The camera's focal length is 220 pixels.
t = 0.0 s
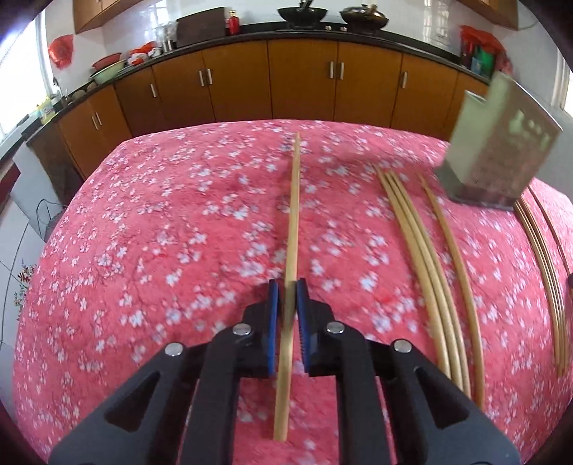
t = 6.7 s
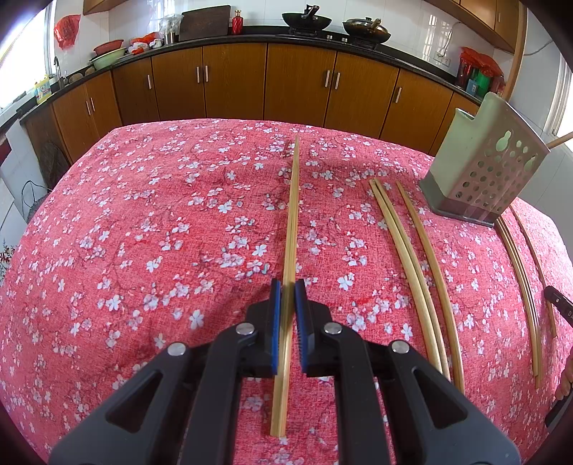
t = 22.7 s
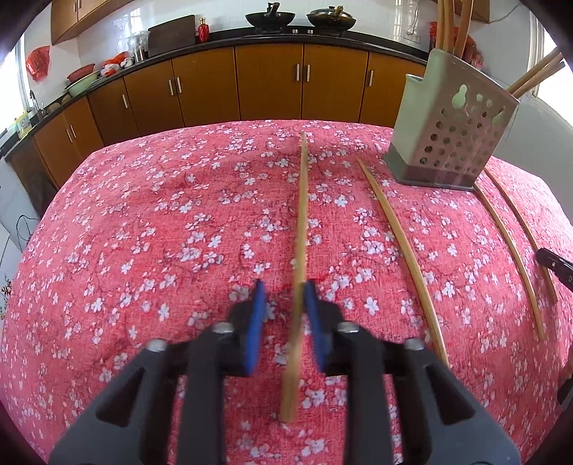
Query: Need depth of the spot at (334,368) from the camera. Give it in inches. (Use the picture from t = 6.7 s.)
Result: 2.5 inches.
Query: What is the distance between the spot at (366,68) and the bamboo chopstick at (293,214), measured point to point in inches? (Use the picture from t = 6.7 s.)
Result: 49.4 inches.
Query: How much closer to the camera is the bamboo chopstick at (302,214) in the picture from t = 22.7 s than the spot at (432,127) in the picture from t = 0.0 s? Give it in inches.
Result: 37.1 inches.
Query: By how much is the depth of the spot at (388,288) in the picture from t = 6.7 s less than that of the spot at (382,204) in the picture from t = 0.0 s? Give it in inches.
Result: 1.4 inches.
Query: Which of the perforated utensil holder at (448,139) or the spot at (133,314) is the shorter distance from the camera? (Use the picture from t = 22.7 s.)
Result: The spot at (133,314).
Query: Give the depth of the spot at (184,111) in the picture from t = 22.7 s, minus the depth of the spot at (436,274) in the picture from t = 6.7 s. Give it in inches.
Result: 38.6 inches.
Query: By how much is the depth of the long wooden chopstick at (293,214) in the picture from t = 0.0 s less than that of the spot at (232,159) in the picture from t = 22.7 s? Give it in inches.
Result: 2.2 inches.
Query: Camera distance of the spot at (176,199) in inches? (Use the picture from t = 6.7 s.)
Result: 6.6 inches.
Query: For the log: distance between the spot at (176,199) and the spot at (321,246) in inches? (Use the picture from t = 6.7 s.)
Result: 4.8 inches.
